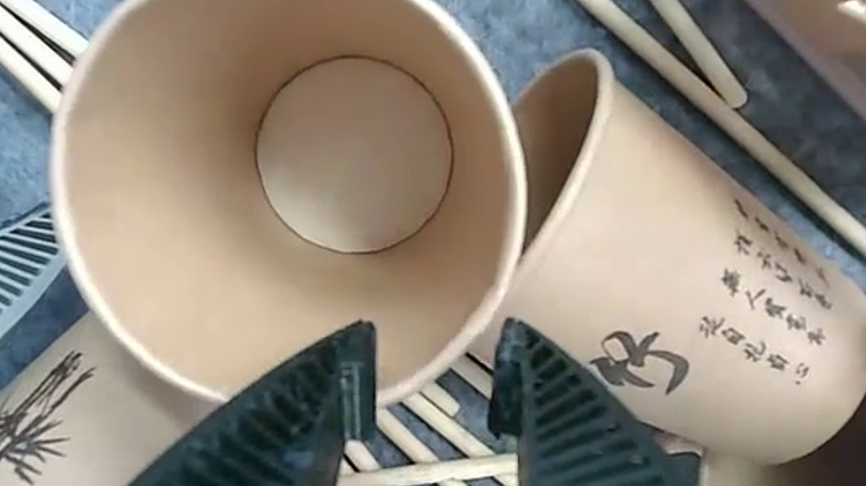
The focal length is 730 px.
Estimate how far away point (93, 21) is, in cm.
20.3
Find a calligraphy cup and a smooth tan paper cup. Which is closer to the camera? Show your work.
Calligraphy cup: at (659, 272), depth ≈ 13.8 cm
Smooth tan paper cup: at (285, 162), depth ≈ 19.9 cm
Depths: 13.8 < 19.9
Answer: calligraphy cup
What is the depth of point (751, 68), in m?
0.20
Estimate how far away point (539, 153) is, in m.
0.18
